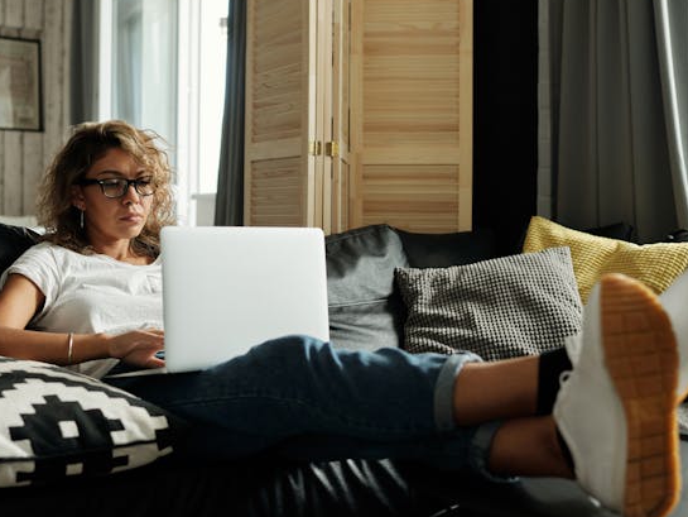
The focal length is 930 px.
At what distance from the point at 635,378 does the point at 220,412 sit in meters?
0.64

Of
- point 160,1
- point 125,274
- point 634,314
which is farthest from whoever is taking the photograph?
point 160,1

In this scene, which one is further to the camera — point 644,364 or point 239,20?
point 239,20

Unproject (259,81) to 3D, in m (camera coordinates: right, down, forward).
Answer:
(-0.32, -0.68, 3.53)

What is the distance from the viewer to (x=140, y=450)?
1.36 metres

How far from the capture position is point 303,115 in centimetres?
321

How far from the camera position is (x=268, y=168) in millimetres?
3518

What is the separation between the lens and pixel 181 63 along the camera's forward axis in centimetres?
532

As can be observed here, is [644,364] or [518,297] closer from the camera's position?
[644,364]

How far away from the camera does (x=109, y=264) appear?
194cm

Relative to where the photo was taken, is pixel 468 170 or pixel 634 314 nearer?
pixel 634 314

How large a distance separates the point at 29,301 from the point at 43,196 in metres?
0.35

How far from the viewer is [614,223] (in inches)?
112

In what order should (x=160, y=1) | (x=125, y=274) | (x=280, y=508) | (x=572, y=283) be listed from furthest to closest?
(x=160, y=1) → (x=572, y=283) → (x=125, y=274) → (x=280, y=508)

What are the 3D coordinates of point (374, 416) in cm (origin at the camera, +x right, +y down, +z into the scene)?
(4, 21, 126)

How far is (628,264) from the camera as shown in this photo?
2.33m

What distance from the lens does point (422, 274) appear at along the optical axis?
2425mm

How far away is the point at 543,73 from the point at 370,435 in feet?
7.08

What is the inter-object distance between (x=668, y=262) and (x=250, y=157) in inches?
71.6

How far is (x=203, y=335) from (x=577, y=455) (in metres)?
0.63

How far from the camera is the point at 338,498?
59.7 inches

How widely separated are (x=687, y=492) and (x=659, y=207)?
5.65 ft

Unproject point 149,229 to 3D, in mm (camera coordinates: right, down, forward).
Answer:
(-446, -67, 2116)
